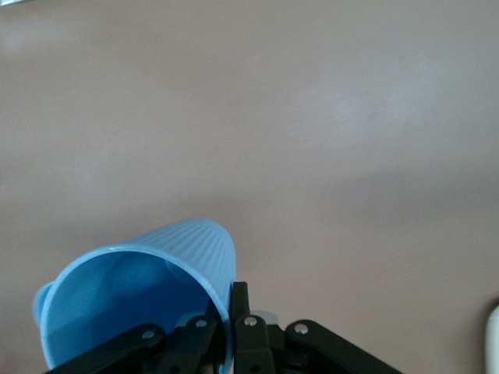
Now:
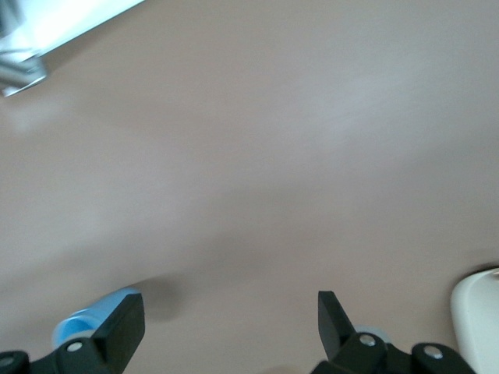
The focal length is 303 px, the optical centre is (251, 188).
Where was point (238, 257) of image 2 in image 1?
[259, 242]
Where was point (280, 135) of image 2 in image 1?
[333, 109]
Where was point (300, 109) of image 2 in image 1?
[362, 82]
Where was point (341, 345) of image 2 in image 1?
on the gripper
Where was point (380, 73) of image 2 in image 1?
[460, 57]
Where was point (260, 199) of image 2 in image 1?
[297, 179]
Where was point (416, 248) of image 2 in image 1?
[461, 258]
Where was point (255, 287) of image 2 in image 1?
[273, 279]
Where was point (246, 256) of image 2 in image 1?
[269, 242]
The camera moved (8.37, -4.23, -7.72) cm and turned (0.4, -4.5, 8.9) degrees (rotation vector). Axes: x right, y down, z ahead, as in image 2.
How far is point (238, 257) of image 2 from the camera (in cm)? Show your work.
Same point in image 1: (259, 242)
Lens distortion: small
Corrected for the turn = (259, 242) rotated by (-0.4, 4.5, -8.9) degrees = (291, 241)
Disparity in x = 291 - 238 = 53 px
Pixels from centre = 291 - 251 = 40 px
Depth = (focal length × move right - pixels from centre × move ahead) / disparity = (303 × 8.37 - 40 × (-7.72)) / 53 = (2536.11 - (-308.8)) / 53 = 2844.91 / 53 = 53.7 cm
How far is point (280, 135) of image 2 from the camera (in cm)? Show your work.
Same point in image 1: (333, 109)
Lens distortion: small
Corrected for the turn = (333, 109) rotated by (-0.4, 4.5, -8.9) degrees = (345, 96)
Disparity in x = 345 - 280 = 65 px
Pixels from centre = 345 - 251 = 94 px
Depth = (focal length × move right - pixels from centre × move ahead) / disparity = (303 × 8.37 - 94 × (-7.72)) / 65 = (2536.11 - (-725.68)) / 65 = 3261.79 / 65 = 50.2 cm
